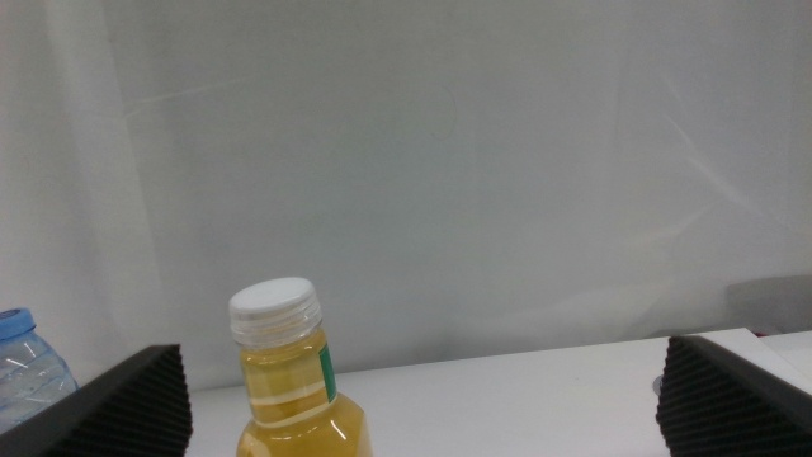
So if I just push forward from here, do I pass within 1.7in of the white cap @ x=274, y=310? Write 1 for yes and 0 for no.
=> 0
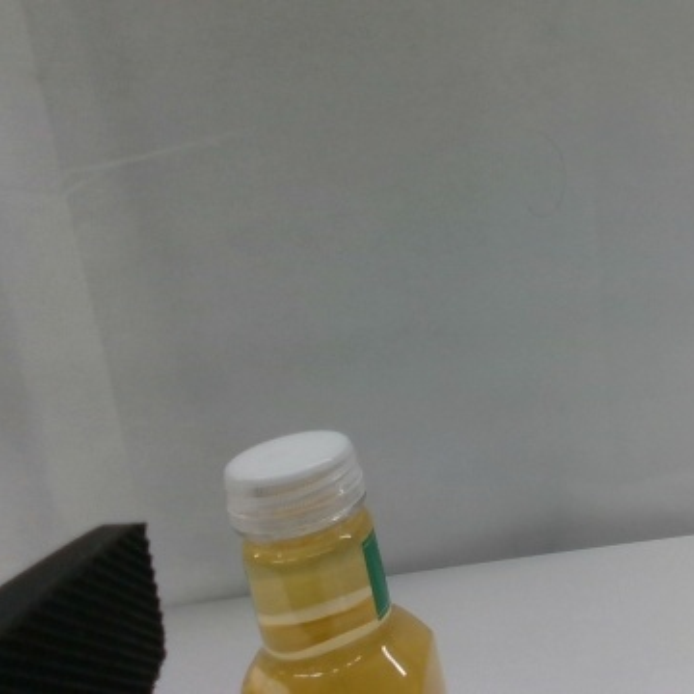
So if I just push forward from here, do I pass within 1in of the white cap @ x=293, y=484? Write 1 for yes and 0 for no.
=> 0
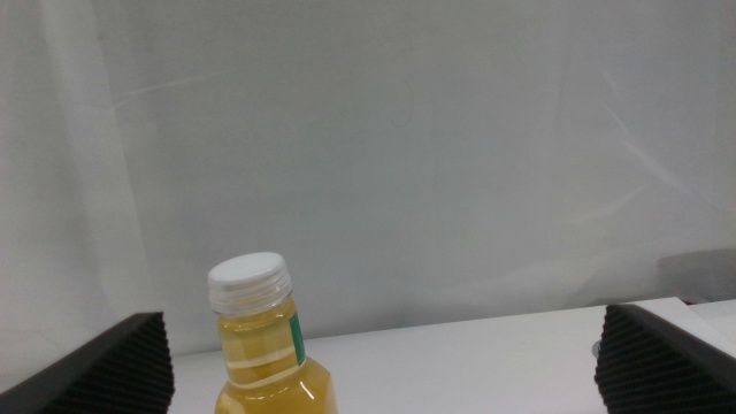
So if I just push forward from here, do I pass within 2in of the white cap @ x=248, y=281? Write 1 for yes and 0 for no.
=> 0
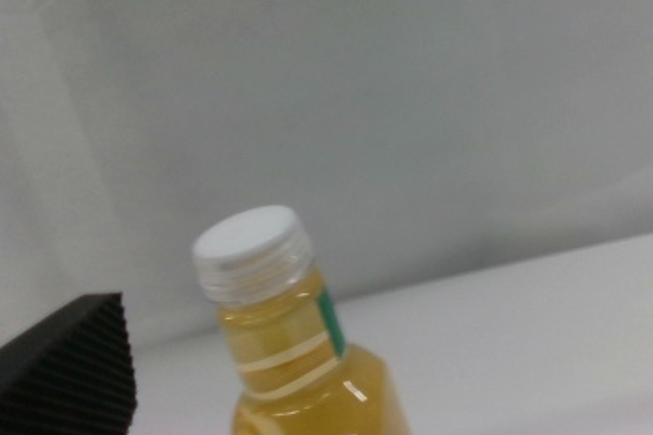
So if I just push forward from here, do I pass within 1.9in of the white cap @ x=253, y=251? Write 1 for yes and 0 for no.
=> 0
